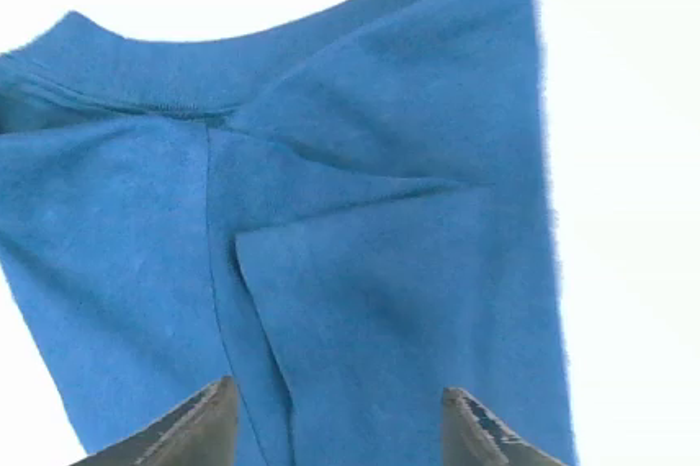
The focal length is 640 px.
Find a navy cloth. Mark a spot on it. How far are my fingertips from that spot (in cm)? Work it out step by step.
Where the fingertips would meet: pixel (336, 399), depth ~ 14.9 cm
Navy cloth: pixel (296, 208), depth ~ 22.9 cm
Ahead = object depth - fingertip depth = 22.9 - 14.9 = 8.0 cm
Right of the fingertips ~ -1.7 cm
Down from the fingertips ~ -5.9 cm
Distance = sqrt(ahead**2 + right**2 + down**2) = sqrt(8.0**2 + (-1.7)**2 + (-5.9)**2) = 10.1 cm
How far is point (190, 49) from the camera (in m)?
0.212
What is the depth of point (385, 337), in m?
0.246
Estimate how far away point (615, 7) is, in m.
0.232
